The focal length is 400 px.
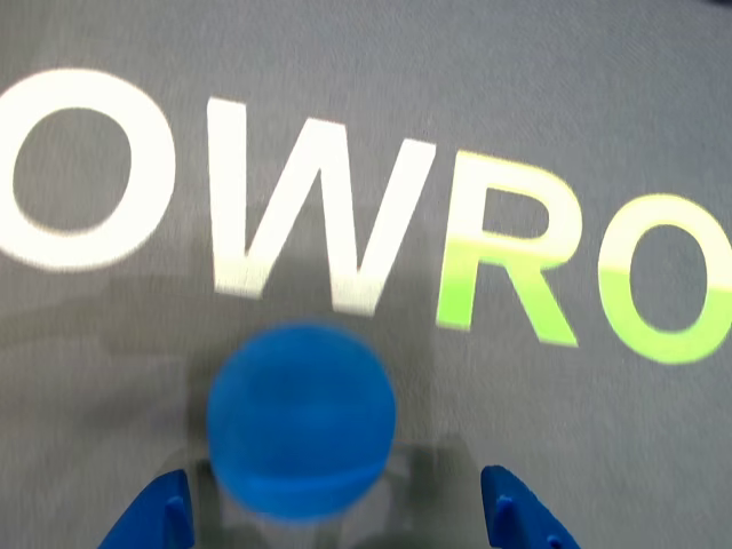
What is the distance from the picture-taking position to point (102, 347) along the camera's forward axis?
0.10m

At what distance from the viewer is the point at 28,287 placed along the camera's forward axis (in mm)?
97

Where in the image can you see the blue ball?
(301, 421)

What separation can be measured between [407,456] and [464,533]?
1.02 inches

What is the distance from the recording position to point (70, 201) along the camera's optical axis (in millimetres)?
101

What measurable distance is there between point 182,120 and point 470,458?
0.399 ft

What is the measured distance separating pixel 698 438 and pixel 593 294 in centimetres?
5.7

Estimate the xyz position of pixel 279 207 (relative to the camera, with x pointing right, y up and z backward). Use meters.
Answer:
(-0.023, 0.020, -0.110)

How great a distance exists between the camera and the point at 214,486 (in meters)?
0.10

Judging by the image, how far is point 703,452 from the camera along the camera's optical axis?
0.402 feet

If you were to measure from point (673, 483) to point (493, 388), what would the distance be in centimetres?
6.5

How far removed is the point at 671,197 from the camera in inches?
5.24

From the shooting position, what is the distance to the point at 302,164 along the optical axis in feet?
0.37

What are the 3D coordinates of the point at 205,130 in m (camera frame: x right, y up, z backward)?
(-0.043, 0.041, -0.109)

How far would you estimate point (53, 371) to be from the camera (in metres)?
0.10
